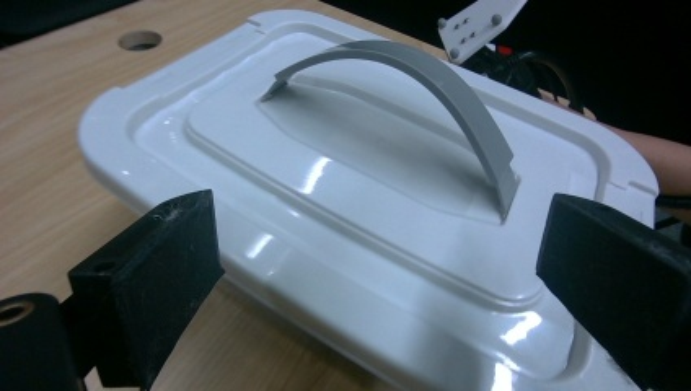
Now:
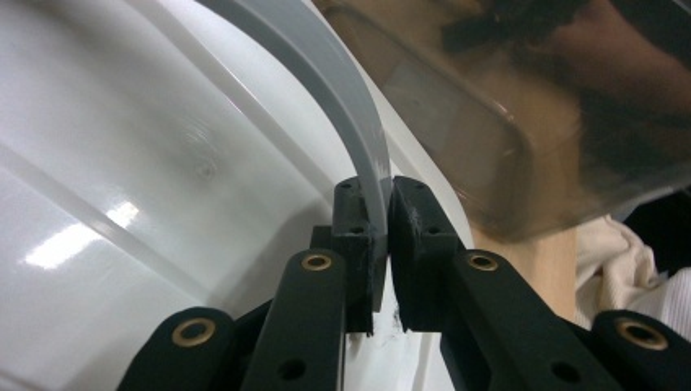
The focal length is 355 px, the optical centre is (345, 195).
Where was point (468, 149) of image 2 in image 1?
hidden
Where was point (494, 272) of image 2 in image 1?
on the gripper
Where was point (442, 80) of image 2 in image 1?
hidden
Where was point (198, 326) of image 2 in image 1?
on the gripper
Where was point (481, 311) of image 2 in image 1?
on the gripper
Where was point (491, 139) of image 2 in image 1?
hidden
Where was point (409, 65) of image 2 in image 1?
hidden
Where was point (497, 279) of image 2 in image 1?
on the gripper
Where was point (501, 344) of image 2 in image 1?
on the gripper
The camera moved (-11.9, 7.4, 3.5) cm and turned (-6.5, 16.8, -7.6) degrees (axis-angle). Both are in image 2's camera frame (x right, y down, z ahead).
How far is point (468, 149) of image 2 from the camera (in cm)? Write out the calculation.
Match in image 1: hidden, so can't triangulate
Estimated depth ≈ 23.5 cm
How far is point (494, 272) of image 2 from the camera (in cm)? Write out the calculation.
Match in image 1: it moves with the camera, so can't triangulate
Estimated depth ≈ 6.9 cm
